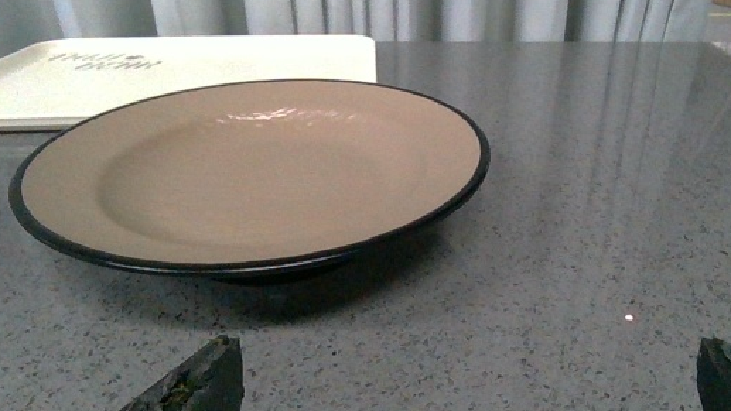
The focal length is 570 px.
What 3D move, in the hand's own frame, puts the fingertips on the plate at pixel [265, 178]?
3.7 inches left, 2.7 inches down, 8.6 inches forward.
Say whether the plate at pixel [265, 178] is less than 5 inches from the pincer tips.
No.
